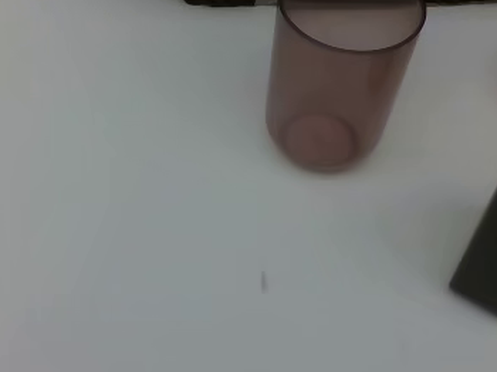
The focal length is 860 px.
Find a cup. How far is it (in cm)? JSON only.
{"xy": [341, 64], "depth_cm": 38.5}
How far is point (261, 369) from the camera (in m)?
0.39
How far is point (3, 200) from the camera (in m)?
0.44
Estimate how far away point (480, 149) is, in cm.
47.8
